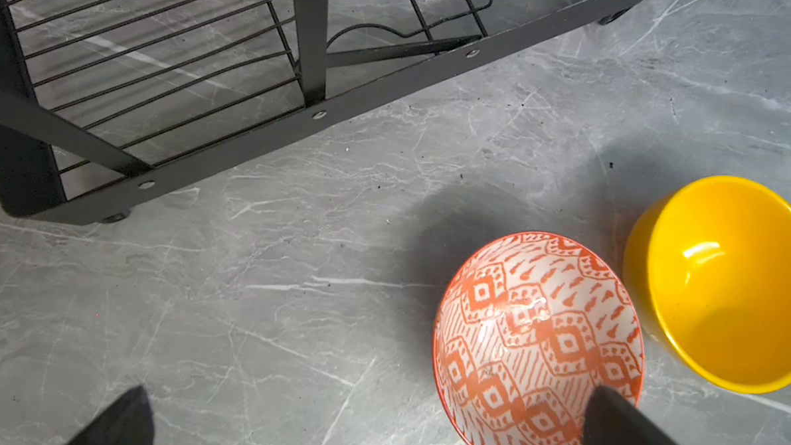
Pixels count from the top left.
Measured sideways from the fingers, the position of the yellow bowl at pixel 726,278 is 0.234 m right.
Seen from the gripper's frame, the fingertips reach the dish rack at pixel 168,40 by moving 0.133 m left, 0.019 m up and 0.241 m forward.
In the photo, the orange bowl at pixel 540,337 is found to the right of the gripper.
Ignoring sideways offset, the yellow bowl at pixel 726,278 is ahead of the fingertips along the tool axis by 0.163 m.
